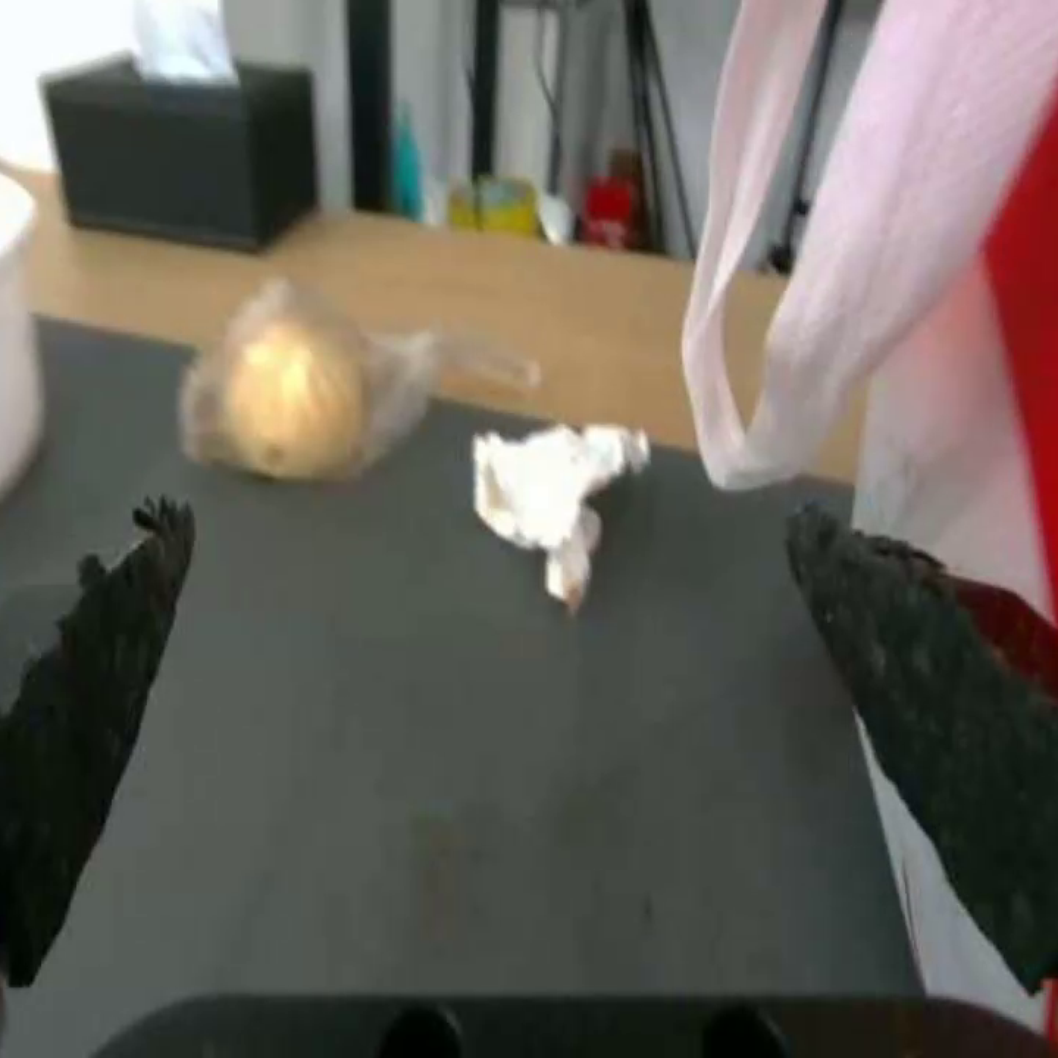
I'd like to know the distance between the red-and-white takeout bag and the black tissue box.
24.0 inches

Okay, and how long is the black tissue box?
9.1 inches

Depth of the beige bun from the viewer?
14.2 inches

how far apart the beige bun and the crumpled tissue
5.4 inches

